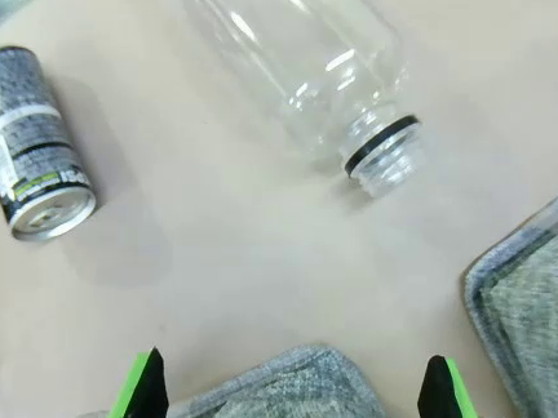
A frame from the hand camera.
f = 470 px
Would the dark can seen at [30, 143] be farther from the viewpoint than the point at [97, 14]? Answer yes or no.
no
Would the point at [447, 352] be farther from the viewpoint than the point at [275, 31]? Answer yes or no.
no
Depth reading at the point at [75, 272]? Tell me briefly.
25.8 cm, roughly.
12 cm — is the point at [394, 370] closer than that to the camera? Answer yes or no.
no
How far is the dark can seen at [30, 143] away from the point at [394, 370]? Tell me briefly.
~22.6 cm
How far does the camera sit from the point at [398, 403]? Tell me briefly.
I'd estimate 22.7 cm.
